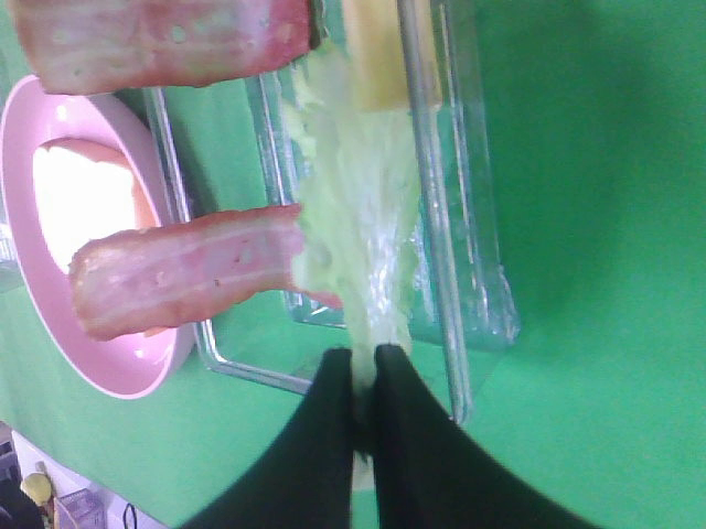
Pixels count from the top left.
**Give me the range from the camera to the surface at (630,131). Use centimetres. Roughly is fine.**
17 centimetres or so.

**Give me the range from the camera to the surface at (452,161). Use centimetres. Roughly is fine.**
20 centimetres or so.

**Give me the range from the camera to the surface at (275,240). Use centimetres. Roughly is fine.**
26 centimetres or so.

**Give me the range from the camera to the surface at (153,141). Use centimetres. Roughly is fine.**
30 centimetres or so.

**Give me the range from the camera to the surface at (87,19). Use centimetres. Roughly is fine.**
21 centimetres or so.

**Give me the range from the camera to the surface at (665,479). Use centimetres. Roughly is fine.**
18 centimetres or so.

